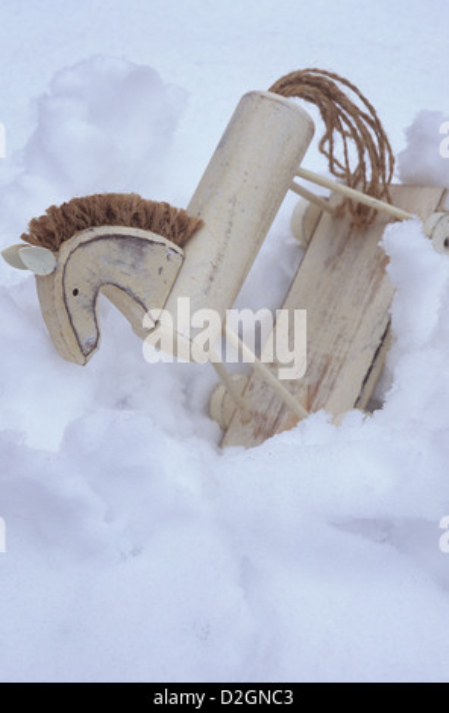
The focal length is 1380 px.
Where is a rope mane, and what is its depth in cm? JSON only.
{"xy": [109, 216], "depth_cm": 84.2}
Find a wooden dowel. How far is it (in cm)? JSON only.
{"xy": [354, 194], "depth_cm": 94.9}
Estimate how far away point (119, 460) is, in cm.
80.8
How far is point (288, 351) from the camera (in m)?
0.987
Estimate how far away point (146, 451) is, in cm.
81.2
